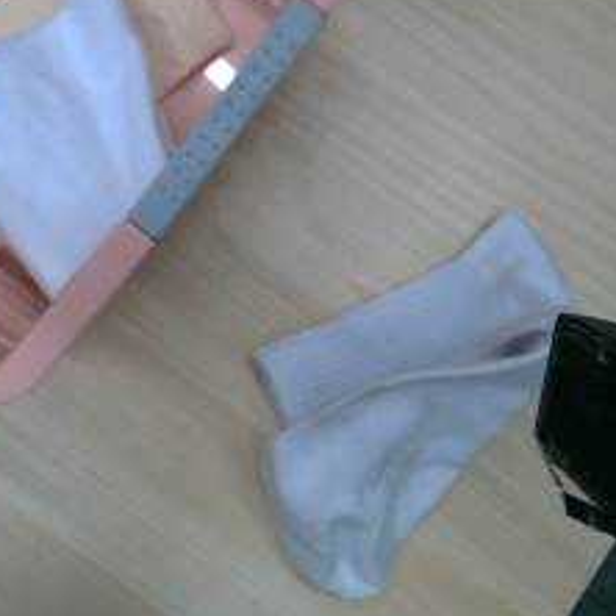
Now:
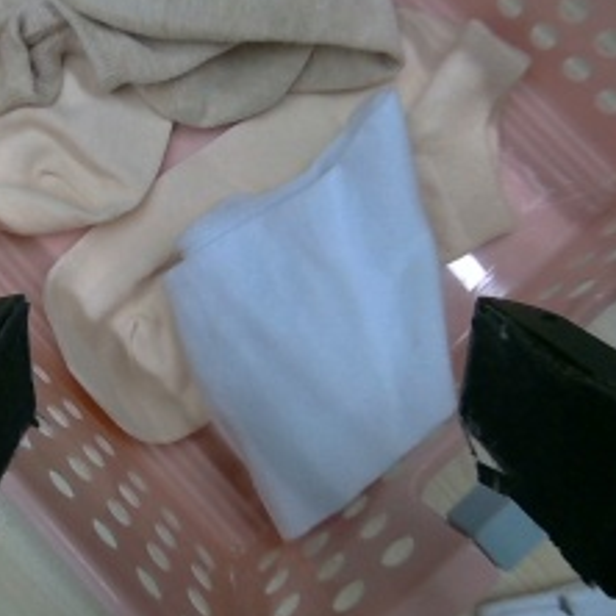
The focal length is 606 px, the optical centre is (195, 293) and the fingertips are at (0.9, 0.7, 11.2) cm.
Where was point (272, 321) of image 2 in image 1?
[10, 127]
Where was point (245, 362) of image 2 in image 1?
out of view
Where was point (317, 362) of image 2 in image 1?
[54, 155]
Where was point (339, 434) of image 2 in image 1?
[80, 205]
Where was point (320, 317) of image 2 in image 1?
[54, 121]
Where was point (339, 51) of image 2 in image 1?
out of view
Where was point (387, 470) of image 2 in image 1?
[117, 222]
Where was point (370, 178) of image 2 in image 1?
[87, 10]
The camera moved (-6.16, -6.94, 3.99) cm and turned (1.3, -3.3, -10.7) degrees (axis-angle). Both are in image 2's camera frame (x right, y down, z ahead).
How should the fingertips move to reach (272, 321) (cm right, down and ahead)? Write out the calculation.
In image 1: (10, 127)
Lens distortion: small
With the camera's turn undone = (10, 127) rotated by (-1.3, 3.3, 10.7) degrees = (80, 116)
Parallax in y = 116 − 321 = -205 px
Pixels from centre = 116 − 293 = -177 px
Depth = (focal length × move down − pixels from centre × move ahead) ÷ parallax = (606 × (-6.94) − (-177) × 3.99) ÷ (-205) = (-4205.64 − (-706.23)) ÷ (-205) = -3499.41 ÷ (-205) = 17.1 cm
Right of the camera = (x − centre x) × depth ÷ focal length = (272 − 195) × 17.1 ÷ 606 = 2.2 cm
Down from the camera = (y − centre y) × depth ÷ focal length = (321 − 293) × 17.1 ÷ 606 = 0.8 cm
From the fingertips = (right, down, depth) − fingertips = (2.2, 0.8, 17.1) − (0.9, 0.7, 11.2) = (1.3, 0.1, 5.9) cm
Between the fingers? no
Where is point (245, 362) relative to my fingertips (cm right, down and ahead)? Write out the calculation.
In image 1: out of view, so can't triangulate
Depth ≈ 17.0 cm
Right of the camera = (x − centre x) × depth ÷ focal length = (245 − 195) × 17.0 ÷ 606 = 1.4 cm
Down from the camera = (y − centre y) × depth ÷ focal length = (362 − 293) × 17.0 ÷ 606 = 1.9 cm
From the fingertips = (right, down, depth) − fingertips = (1.4, 1.9, 17.0) − (0.9, 0.7, 11.2) = (0.5, 1.2, 5.8) cm
Between the fingers? no
